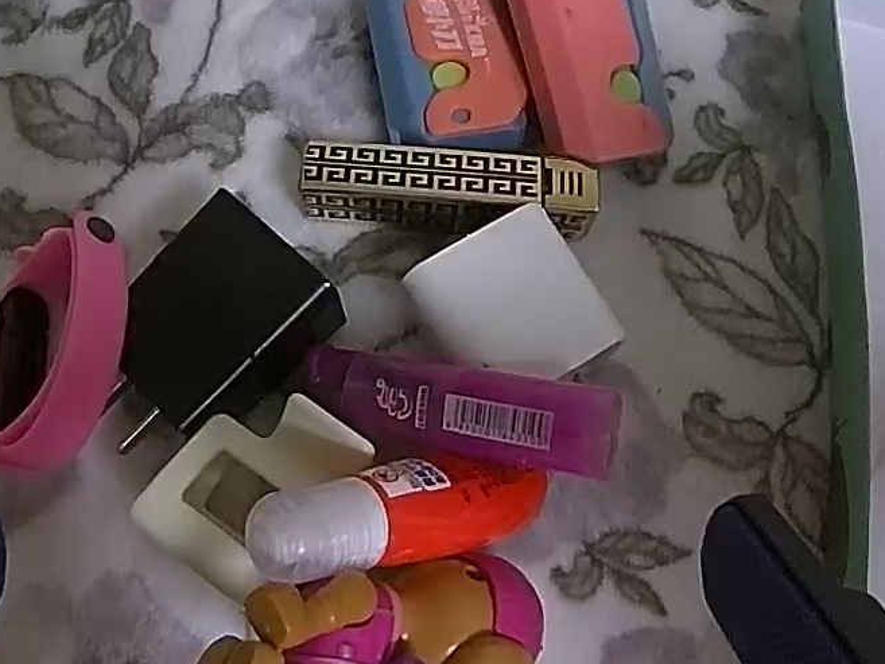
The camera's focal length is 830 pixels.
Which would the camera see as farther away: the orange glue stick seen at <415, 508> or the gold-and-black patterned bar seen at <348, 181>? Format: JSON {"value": "gold-and-black patterned bar"}
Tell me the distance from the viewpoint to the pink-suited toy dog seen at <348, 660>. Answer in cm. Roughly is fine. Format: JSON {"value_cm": 14}
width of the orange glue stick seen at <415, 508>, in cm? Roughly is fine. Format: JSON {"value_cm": 2}
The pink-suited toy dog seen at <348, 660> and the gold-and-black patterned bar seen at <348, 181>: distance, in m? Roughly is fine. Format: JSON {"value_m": 0.12}
